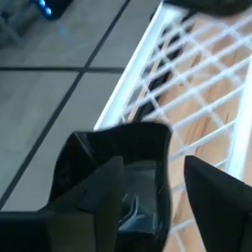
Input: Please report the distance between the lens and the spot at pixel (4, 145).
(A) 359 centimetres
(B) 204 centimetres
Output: (B)
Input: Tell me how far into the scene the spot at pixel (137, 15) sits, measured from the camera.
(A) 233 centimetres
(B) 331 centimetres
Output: (A)
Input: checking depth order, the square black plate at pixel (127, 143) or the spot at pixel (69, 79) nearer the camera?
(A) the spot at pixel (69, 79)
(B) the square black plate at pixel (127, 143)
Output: (B)
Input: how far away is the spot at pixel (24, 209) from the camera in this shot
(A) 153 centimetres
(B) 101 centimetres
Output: (A)
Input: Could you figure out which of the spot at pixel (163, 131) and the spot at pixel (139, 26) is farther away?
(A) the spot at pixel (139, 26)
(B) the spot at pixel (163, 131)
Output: (A)
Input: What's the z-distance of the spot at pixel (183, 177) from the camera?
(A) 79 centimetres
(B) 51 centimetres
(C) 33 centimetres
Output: (C)
